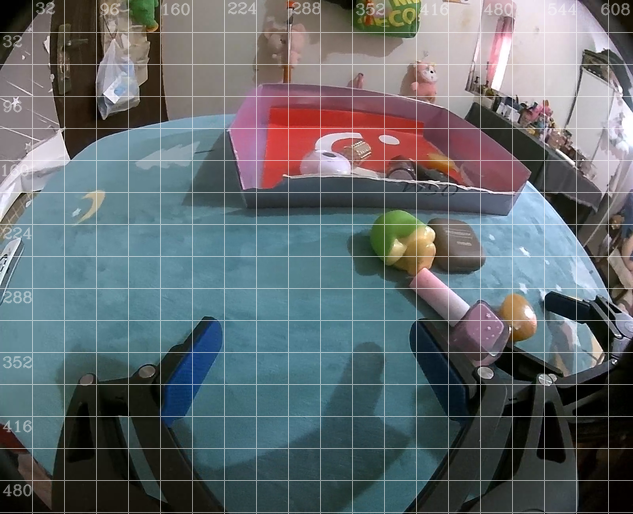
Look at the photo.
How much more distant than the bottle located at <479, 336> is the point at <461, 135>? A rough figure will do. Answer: 7 inches.
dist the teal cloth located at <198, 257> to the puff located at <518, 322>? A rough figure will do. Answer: 9 inches.
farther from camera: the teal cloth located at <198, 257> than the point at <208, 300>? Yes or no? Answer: Yes.
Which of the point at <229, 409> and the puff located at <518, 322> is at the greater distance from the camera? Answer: The puff located at <518, 322>.
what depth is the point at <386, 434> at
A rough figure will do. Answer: 4 inches.
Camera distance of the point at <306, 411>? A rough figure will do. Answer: 4 inches.
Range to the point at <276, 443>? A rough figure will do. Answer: 3 inches.
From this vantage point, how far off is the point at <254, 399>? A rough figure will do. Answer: 4 inches.
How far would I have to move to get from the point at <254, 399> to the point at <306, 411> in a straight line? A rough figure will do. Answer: 1 inch.
